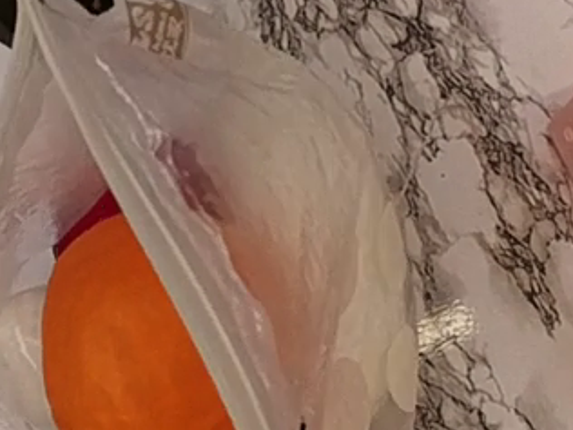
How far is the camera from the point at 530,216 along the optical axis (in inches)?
13.61

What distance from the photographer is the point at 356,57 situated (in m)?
0.361

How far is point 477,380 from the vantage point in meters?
0.317

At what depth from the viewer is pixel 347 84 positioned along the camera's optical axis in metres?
0.355

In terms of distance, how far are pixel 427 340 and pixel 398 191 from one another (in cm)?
8.2

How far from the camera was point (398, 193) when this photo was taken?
0.341 metres

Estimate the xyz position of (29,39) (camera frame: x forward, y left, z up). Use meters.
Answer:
(0.107, 0.048, 0.032)

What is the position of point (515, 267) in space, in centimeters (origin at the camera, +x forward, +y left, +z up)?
(33.6, -12.9, -3.1)

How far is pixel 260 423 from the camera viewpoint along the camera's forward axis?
0.088 metres

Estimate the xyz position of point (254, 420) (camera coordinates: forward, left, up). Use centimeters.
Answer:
(8.8, 0.4, -3.0)

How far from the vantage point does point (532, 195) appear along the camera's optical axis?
0.349m

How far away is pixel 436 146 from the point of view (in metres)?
0.351

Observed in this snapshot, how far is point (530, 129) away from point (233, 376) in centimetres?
32.0

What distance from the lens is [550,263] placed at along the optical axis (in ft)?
1.112

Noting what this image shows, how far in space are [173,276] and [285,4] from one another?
0.304 meters

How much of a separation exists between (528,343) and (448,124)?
0.134 meters
